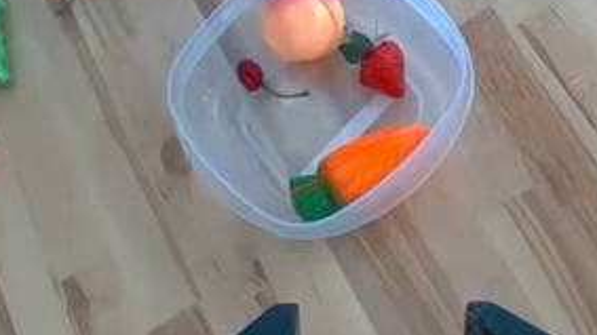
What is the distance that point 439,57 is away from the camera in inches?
17.87

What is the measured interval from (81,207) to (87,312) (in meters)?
0.076

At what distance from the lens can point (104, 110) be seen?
0.509 meters

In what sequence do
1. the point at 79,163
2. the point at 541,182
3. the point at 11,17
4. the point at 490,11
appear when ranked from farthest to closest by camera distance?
1. the point at 11,17
2. the point at 79,163
3. the point at 490,11
4. the point at 541,182

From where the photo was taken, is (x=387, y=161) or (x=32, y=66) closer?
(x=387, y=161)

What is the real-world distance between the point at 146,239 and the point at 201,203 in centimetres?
4.5

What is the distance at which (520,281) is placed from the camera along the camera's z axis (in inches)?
15.58

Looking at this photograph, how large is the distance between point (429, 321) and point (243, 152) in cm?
16.8

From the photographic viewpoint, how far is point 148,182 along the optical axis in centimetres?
48.1

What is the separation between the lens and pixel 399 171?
0.416m

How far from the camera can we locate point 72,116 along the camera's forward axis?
515mm

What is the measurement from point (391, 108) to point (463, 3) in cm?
8.8

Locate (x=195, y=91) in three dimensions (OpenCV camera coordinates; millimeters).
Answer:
(-72, -52, 485)

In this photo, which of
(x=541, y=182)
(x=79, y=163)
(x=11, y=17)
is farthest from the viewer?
(x=11, y=17)

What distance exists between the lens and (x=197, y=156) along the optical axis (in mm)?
462

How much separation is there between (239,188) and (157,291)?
8.8 centimetres

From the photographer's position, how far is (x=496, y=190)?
1.367 ft

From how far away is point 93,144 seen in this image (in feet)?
1.647

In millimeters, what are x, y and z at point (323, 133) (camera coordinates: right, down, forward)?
(17, -22, 458)

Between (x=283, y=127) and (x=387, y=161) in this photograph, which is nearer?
(x=387, y=161)

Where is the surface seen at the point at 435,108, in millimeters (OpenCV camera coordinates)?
(89, -38, 444)

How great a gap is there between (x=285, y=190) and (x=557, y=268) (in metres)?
0.177
